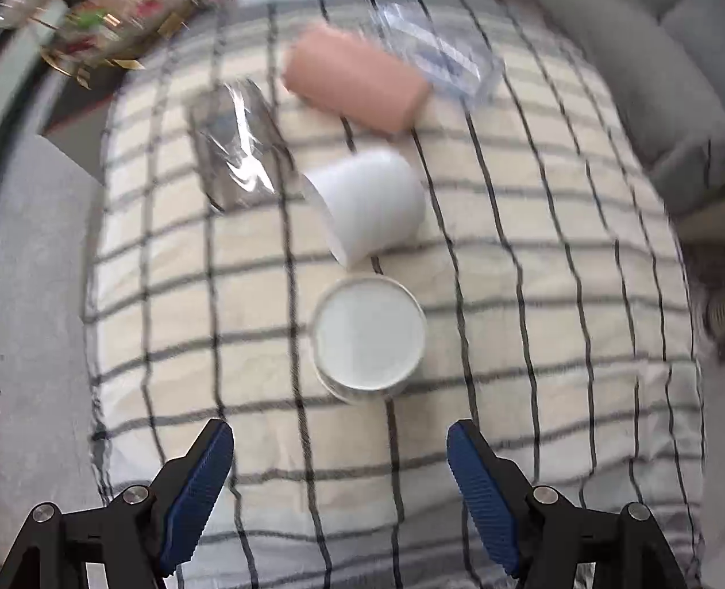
Q: Depth estimate for the pink cylindrical cup @ (x=355, y=85), please. [millimeters] Answer in a sentence.
A: The pink cylindrical cup @ (x=355, y=85) sits about 236 millimetres away.
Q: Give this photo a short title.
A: Gripper above a cluttered tabletop
Q: Order the spot @ (x=369, y=341) and the plain white cup @ (x=367, y=206) by distance to the camera: which is closest? Answer in a sentence.
A: That's the spot @ (x=369, y=341).
Q: Estimate depth: the point at (x=520, y=366). [millimeters] Tell me briefly.
A: Approximately 243 millimetres.
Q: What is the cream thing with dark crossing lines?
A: It is a checked cloth spread over the surface.
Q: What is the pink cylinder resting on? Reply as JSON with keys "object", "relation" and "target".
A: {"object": "pink cylinder", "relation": "on", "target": "checked cloth"}
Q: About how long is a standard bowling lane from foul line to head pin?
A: It is about 18.3 metres, or 60 feet.
